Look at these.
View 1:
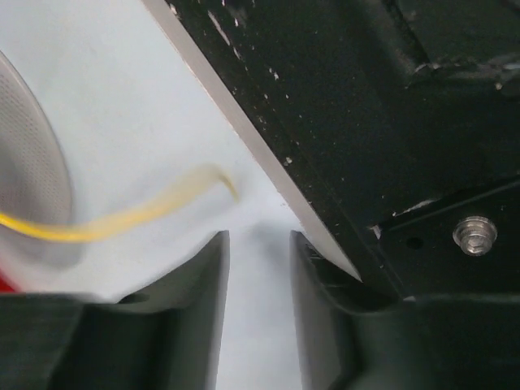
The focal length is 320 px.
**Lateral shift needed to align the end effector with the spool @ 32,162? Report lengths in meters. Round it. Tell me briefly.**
Something like 0.17 m left.

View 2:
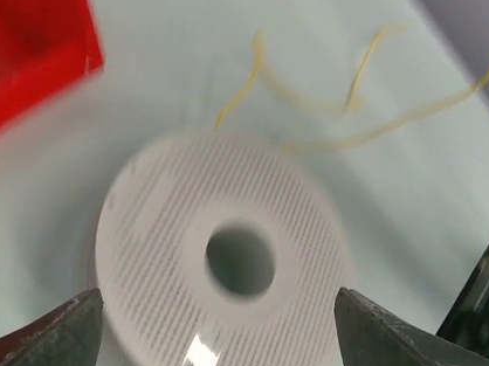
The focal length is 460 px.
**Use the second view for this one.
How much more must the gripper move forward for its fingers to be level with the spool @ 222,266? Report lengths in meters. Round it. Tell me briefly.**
Something like 0.13 m.

